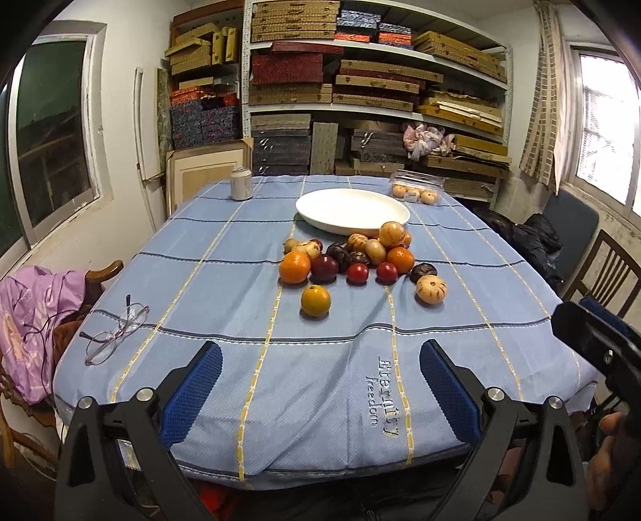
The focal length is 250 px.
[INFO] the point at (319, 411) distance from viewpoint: 197 millimetres
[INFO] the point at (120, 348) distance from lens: 233 millimetres
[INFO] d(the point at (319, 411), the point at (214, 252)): 345 millimetres
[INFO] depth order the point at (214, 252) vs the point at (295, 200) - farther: the point at (295, 200)
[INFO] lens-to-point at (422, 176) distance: 697 millimetres
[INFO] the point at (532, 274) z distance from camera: 388 millimetres
